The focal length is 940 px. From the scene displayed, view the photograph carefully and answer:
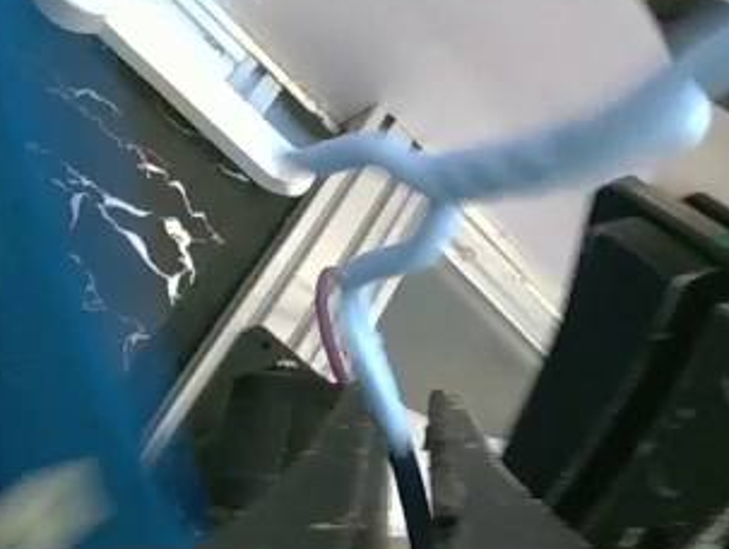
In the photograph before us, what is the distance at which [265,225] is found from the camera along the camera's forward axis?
2.087 feet

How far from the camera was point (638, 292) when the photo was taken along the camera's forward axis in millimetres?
154

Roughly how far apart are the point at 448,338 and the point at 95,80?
310mm

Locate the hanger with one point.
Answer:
[547,143]

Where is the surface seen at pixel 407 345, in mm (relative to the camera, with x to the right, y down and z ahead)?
(32, 52, 687)

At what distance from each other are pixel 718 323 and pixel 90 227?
47.3 centimetres

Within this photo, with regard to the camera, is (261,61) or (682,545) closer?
(682,545)

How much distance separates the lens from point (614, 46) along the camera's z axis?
0.59 metres

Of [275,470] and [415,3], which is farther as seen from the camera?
[415,3]

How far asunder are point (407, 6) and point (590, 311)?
51.2cm

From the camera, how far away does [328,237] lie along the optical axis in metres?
0.66

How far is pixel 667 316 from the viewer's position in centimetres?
15.0

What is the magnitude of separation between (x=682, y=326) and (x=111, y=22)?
50.7 cm

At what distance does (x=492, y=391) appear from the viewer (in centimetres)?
72.7

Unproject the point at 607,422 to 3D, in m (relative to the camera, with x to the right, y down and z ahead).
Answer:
(0.041, 0.025, 0.156)

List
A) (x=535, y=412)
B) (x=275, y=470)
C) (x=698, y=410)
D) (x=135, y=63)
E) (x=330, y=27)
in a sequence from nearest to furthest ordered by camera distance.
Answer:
(x=698, y=410) < (x=535, y=412) < (x=275, y=470) < (x=135, y=63) < (x=330, y=27)

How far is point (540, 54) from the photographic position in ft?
2.03

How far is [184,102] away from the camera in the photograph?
2.006 feet
